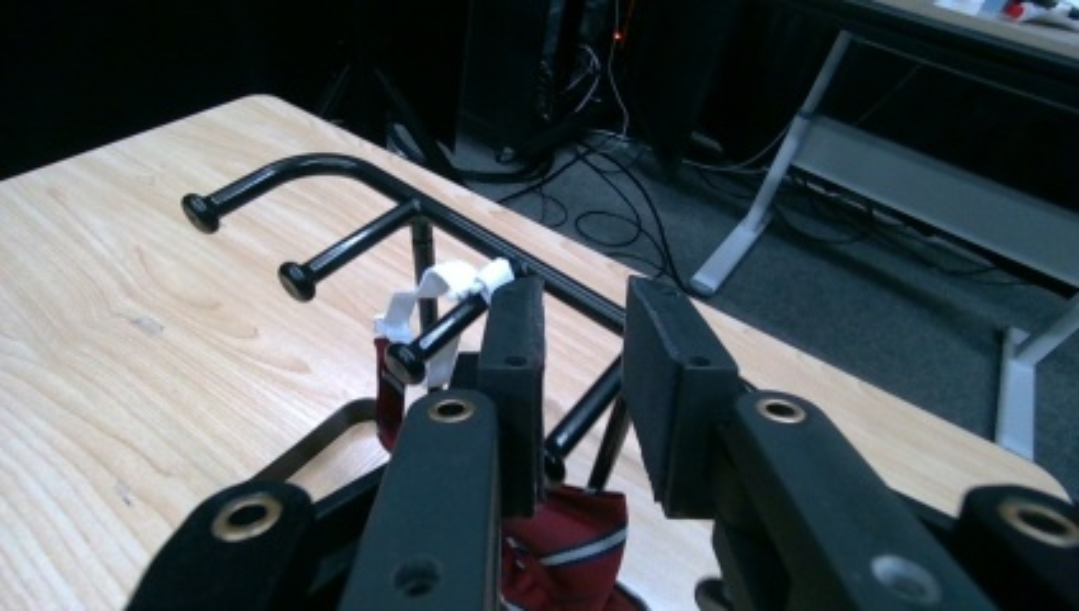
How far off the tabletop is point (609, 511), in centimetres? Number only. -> 9.8
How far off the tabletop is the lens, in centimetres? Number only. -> 29.9
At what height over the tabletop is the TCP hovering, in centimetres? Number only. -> 21.7
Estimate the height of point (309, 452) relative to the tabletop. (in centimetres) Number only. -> 1.7
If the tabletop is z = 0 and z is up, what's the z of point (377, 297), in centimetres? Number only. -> 0.0
